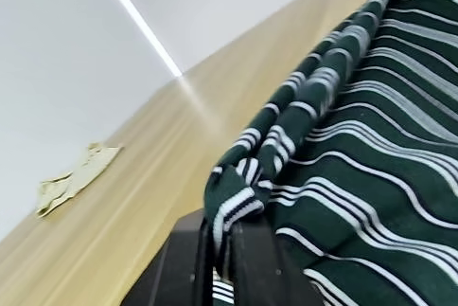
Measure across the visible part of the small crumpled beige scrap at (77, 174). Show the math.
True size ~ 21.9 cm
Edge pixels: (36, 207), (112, 147)
Size in pixels = sqrt((112 - 36)**2 + (207 - 147)**2) = 97 px
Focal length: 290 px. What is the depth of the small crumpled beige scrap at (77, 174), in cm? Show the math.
Distance from the camera = focal length * true size / size in pixels = 290 * 21.9 / 97 = 65.5 cm
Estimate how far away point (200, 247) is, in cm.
7.1
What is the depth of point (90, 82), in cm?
80.5
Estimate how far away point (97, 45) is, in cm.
82.7
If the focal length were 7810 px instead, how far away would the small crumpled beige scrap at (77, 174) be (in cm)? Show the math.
Distance from the camera = focal length * true size / size in pixels = 7810 * 21.9 / 97 = 1763.3 cm
